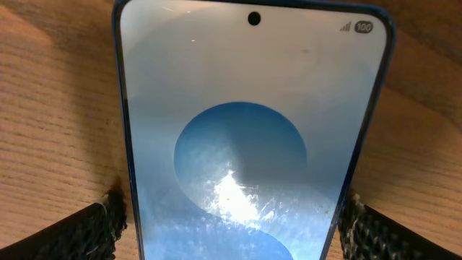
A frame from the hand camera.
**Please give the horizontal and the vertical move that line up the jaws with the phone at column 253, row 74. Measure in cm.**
0.6 centimetres right / 5.7 centimetres up

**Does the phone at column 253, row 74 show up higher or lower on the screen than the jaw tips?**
higher

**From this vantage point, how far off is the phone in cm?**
6.5 centimetres

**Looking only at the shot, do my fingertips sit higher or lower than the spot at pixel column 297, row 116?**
lower

